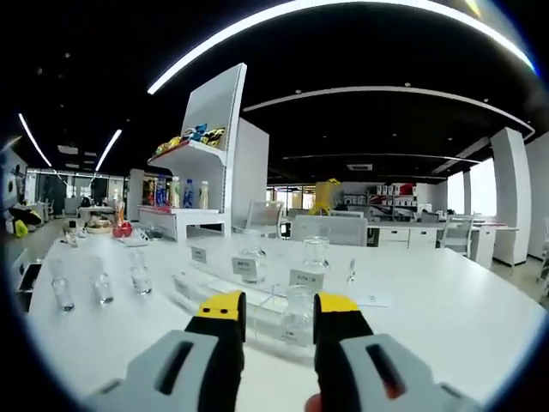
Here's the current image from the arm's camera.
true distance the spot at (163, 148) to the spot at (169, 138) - 3.5 m.
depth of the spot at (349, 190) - 5.3 m.
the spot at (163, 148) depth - 1.2 m.
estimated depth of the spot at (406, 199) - 4.6 m.
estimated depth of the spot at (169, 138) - 3.8 m.
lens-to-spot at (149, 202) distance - 1.1 m.
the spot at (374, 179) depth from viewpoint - 5.0 m.
